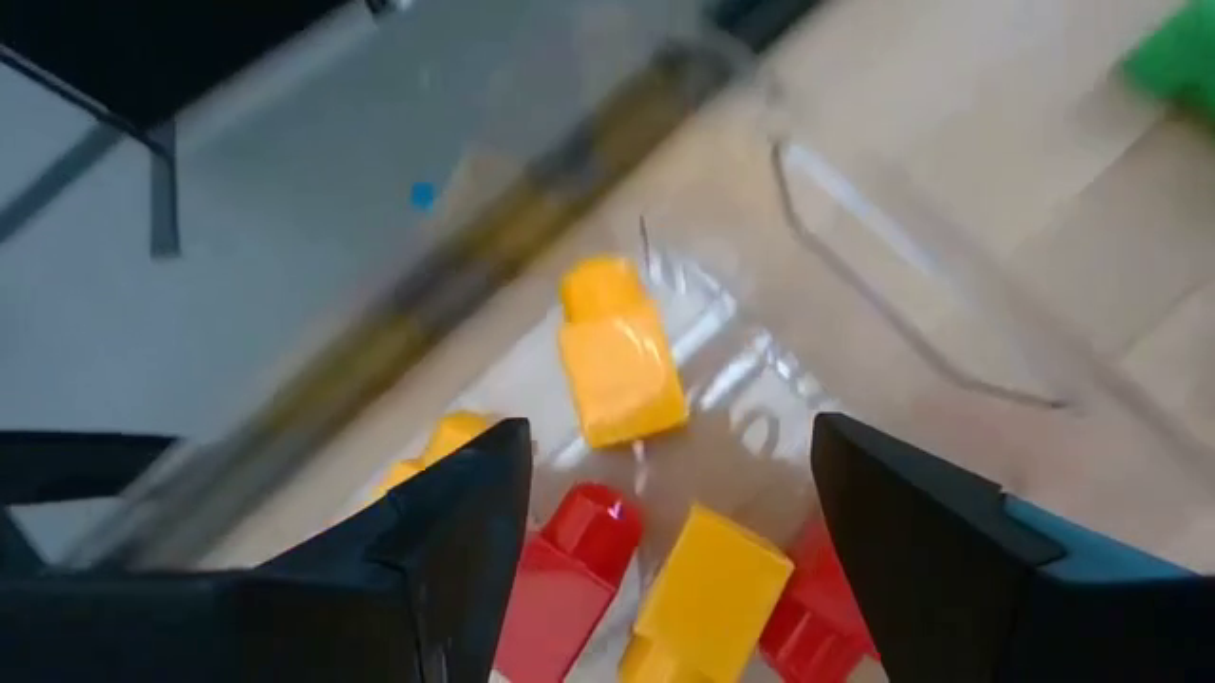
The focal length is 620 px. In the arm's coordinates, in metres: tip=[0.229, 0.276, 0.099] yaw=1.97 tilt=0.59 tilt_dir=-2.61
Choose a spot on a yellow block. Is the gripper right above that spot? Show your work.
Yellow block: at (710, 600)
Spot straight below the gripper: (671, 473)
Error right in the picture ~ 0.010 m
Error up in the picture ~ -0.036 m
Picture right, in the arm's axes = (cos(yaw), sin(yaw)) = (cos(1.97), sin(1.97)) = (-0.389, 0.921)
Picture up, in the arm's axes = (-sin(yaw), cos(yaw)) = (-0.921, -0.389)
Move = error right * picture right + error up * picture up = 0.010 * (-0.389, 0.921) + (-0.036) * (-0.921, -0.389) = (0.029, 0.023) m
Goal = tip + move = (0.229, 0.276) + (0.029, 0.023) = (0.258, 0.299) m
Distance to move = sqrt(0.029**2 + 0.023**2) = 0.037 m
Lined up (within 0.02 m)? 0.037 >= 0.02, so no
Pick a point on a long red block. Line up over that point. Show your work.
Long red block: at (576, 558)
Spot straight below the gripper: (671, 473)
Error right in the picture ~ -0.028 m
Error up in the picture ~ -0.025 m
Picture right, in the arm's axes = (cos(yaw), sin(yaw)) = (cos(1.97), sin(1.97)) = (-0.389, 0.921)
Picture up, in the arm's axes = (-sin(yaw), cos(yaw)) = (-0.921, -0.389)
Move = error right * picture right + error up * picture up = -0.028 * (-0.389, 0.921) + (-0.025) * (-0.921, -0.389) = (0.034, -0.016) m
Goal = tip + move = (0.229, 0.276) + (0.034, -0.016) = (0.263, 0.260) m
Distance to move = sqrt(0.034**2 + (-0.016)**2) = 0.038 m
Lined up to begin with (within 0.02 m)? 0.038 >= 0.02, so no
